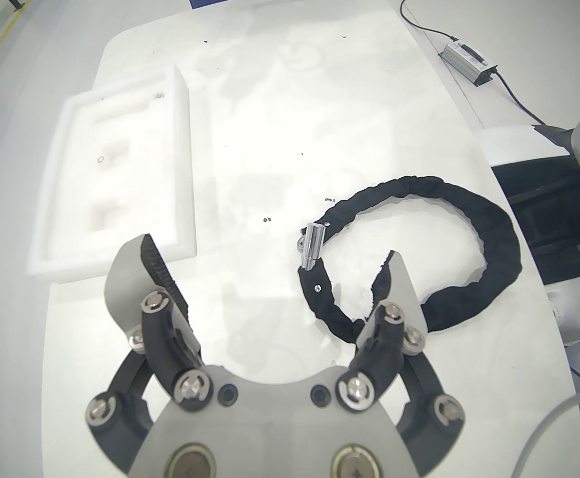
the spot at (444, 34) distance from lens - 1152 mm.
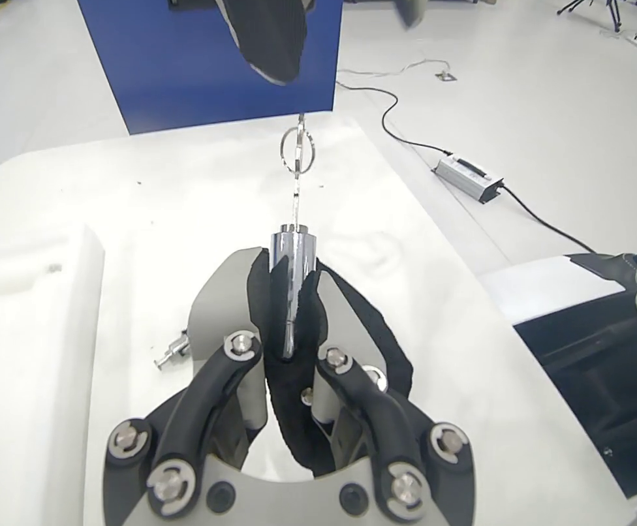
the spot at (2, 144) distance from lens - 1503 mm.
